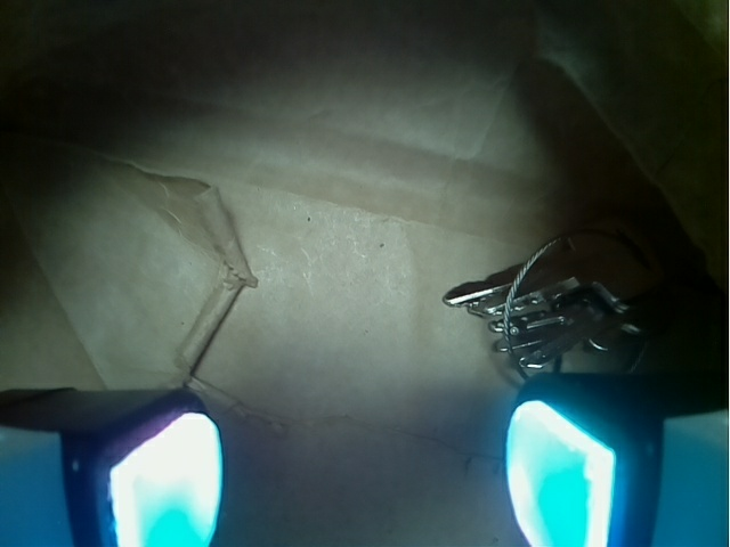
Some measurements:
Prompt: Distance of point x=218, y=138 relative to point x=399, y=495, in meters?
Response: Roughly 0.113 m in a straight line.

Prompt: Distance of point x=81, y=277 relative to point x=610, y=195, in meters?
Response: Roughly 0.157 m in a straight line.

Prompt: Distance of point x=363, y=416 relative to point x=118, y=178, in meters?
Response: Roughly 0.097 m in a straight line.

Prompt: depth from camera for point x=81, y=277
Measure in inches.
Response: 4.0 in.

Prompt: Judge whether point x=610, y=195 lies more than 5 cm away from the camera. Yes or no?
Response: Yes.

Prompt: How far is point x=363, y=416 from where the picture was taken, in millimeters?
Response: The depth is 104 mm.

